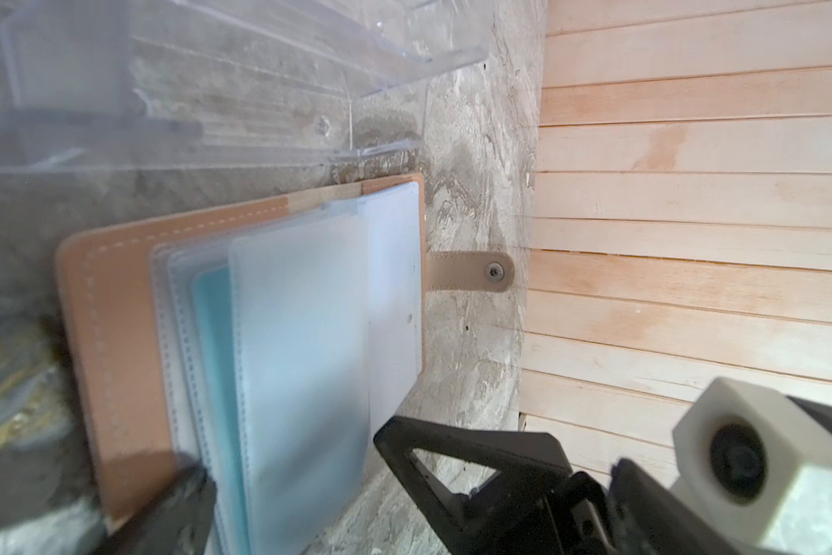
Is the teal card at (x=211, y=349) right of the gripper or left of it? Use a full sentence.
Relative to the end effector, the teal card at (x=211, y=349) falls on the left.
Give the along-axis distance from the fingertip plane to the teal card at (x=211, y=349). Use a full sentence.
Depth-wise, along the approach, the teal card at (x=211, y=349) lies in front of the fingers by 12 millimeters.
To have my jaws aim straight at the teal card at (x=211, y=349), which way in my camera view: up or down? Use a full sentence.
From the wrist cam's viewpoint, getting the tool on the teal card at (x=211, y=349) means going up.
